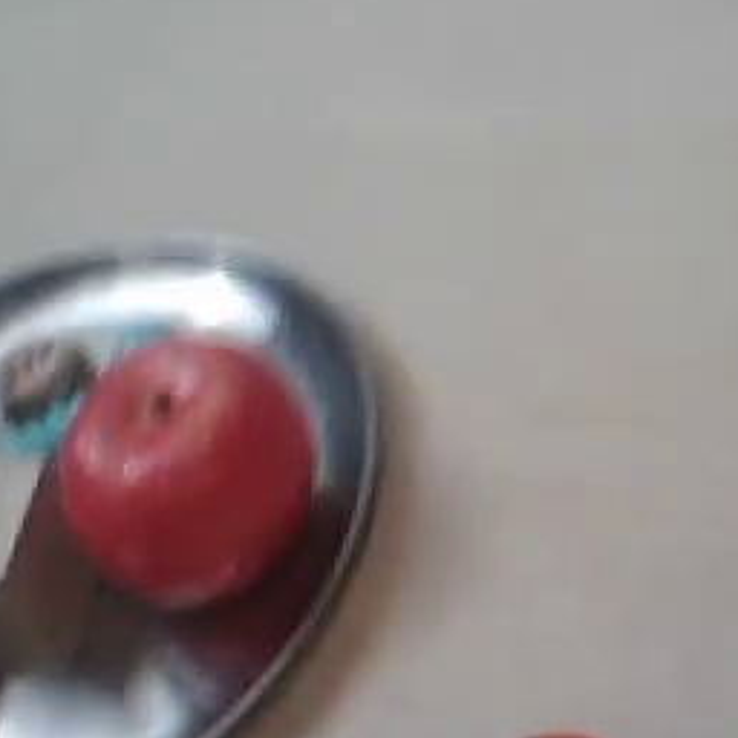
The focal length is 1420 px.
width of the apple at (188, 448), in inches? 3.2in wide.
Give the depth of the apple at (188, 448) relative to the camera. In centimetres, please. Looks like 43.3cm.
